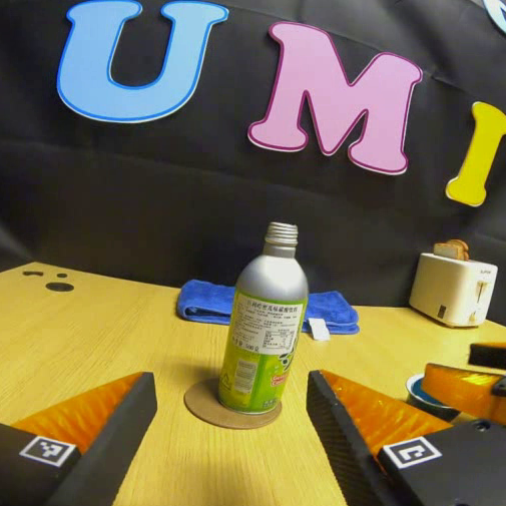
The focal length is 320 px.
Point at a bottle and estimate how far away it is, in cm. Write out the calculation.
Pixel: (272, 291)
Edges: (232, 312), (302, 325)
Size in the image = √((302 - 232)² + (325 - 312)²) = 71 px
Physical size ≈ 5.6 cm
Depth = focal length × physical size / size in the image = 320 × 5.6 / 71 = 25.2 cm
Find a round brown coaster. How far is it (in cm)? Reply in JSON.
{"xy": [205, 406], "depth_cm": 25.6}
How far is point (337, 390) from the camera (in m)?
0.116
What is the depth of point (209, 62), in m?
0.514
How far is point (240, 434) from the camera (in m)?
0.222
